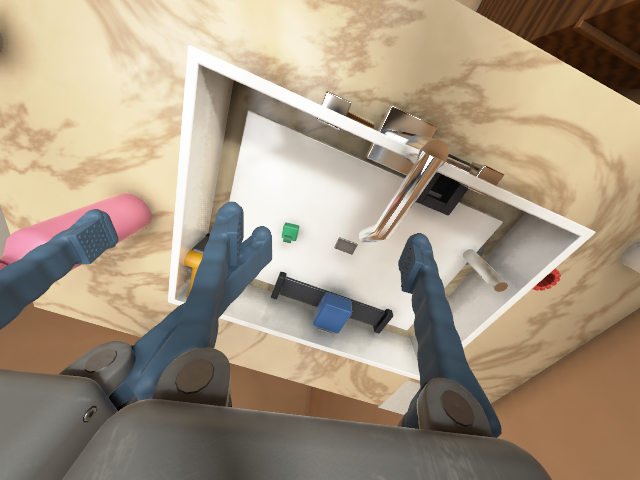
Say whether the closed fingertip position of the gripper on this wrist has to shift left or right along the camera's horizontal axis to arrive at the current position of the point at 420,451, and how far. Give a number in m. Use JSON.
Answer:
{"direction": "right", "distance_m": 0.017}

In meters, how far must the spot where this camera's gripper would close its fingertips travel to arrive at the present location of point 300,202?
0.197

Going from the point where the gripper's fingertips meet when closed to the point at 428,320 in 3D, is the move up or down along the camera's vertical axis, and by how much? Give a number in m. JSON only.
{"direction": "down", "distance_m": 0.042}

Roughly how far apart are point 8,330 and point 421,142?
9.379ft

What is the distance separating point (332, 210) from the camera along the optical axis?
36.5cm

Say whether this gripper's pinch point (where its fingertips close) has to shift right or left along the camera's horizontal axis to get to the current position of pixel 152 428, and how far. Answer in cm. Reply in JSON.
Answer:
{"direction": "left", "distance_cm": 3.6}

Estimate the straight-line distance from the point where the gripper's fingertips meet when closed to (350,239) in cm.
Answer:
21.7

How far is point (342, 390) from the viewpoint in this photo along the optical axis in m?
0.633

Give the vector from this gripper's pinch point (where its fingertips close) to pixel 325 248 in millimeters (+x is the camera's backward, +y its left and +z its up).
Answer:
(-223, -6, -19)

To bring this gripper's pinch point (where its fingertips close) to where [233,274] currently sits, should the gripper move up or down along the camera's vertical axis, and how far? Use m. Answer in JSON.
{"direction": "down", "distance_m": 0.025}

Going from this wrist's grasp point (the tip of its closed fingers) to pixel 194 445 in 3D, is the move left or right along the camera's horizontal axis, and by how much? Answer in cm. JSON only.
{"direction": "left", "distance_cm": 2.8}

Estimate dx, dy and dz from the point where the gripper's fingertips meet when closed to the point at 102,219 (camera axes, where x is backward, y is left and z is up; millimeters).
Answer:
(-7, 181, 13)

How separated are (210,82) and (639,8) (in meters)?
0.683

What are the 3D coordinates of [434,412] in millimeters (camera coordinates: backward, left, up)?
(-64, -33, -49)

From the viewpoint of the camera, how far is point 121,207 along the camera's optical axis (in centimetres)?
35.0

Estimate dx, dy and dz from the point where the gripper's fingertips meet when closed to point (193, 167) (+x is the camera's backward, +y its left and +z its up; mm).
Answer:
(-103, 161, 86)

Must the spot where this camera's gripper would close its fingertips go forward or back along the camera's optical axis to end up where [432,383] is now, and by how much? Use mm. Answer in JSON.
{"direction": "back", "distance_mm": 105}

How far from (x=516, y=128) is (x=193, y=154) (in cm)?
42.2

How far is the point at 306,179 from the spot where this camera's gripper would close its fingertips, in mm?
191

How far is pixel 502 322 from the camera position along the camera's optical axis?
475 millimetres
